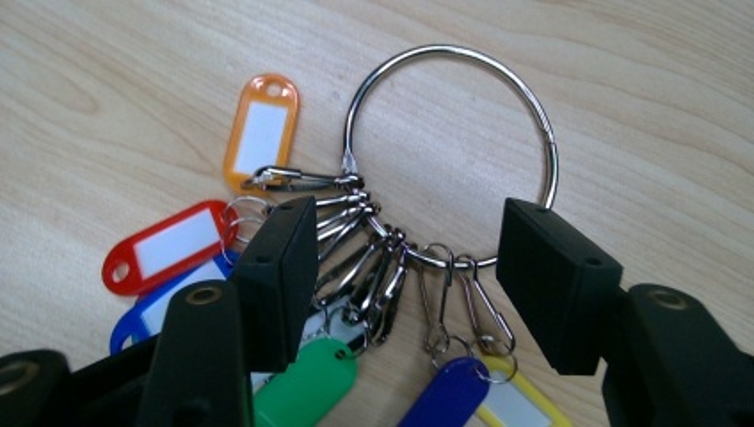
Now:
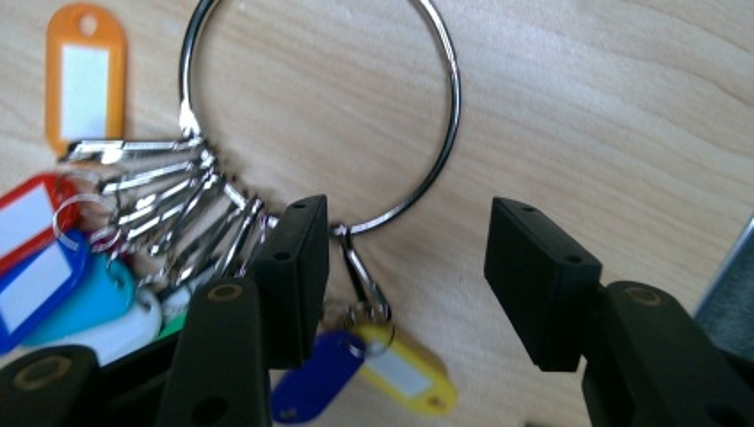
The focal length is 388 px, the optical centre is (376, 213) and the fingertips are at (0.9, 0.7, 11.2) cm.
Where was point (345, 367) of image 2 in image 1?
[474, 395]
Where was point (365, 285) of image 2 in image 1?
[488, 315]
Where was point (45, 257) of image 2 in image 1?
[199, 272]
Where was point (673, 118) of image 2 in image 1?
[715, 189]
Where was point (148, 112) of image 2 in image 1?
[307, 157]
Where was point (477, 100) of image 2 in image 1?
[568, 165]
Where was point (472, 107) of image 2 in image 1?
[564, 170]
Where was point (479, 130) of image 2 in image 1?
[570, 189]
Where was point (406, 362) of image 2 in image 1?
[527, 397]
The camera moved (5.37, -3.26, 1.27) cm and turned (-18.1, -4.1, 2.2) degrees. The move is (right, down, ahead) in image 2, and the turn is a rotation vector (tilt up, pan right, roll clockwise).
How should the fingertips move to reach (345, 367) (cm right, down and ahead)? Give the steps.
Same point in image 1: (474, 395)
Lens distortion: small
With the camera's turn undone = (474, 395) rotated by (18.1, 4.1, -2.2) degrees = (499, 259)
Disparity in x = 499 - 345 = 154 px
Pixels from centre = 499 - 376 = 123 px
Depth = (focal length * move right - pixels from centre * move ahead) / disparity = (388 * 5.37 - 123 * 1.27) / 154 = (2083.56 - 156.21) / 154 = 1927.35 / 154 = 12.5 cm
Right of the camera = (x - centre x) * depth / focal length = (345 - 376) * 12.5 / 388 = -1.0 cm
Down from the camera = (y - centre y) * depth / focal length = (367 - 213) * 12.5 / 388 = 5.0 cm
Offset = (right, down, depth) - fingertips = (-1.0, 5.0, 12.5) - (0.9, 0.7, 11.2) = (-1.9, 4.3, 1.3) cm
Between the fingers? no
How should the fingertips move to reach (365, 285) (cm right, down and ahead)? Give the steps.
Same point in image 1: (488, 315)
Lens distortion: small
With the camera's turn undone = (488, 315) rotated by (18.1, 4.1, -2.2) degrees = (517, 186)
Disparity in x = 517 - 365 = 152 px
Pixels from centre = 517 - 376 = 141 px
Depth = (focal length * move right - pixels from centre * move ahead) / disparity = (388 * 5.37 - 141 * 1.27) / 152 = (2083.56 - 179.07) / 152 = 1904.49 / 152 = 12.5 cm
Right of the camera = (x - centre x) * depth / focal length = (365 - 376) * 12.5 / 388 = -0.4 cm
Down from the camera = (y - centre y) * depth / focal length = (285 - 213) * 12.5 / 388 = 2.3 cm
Offset = (right, down, depth) - fingertips = (-0.4, 2.3, 12.5) - (0.9, 0.7, 11.2) = (-1.3, 1.6, 1.3) cm
Between the fingers? no
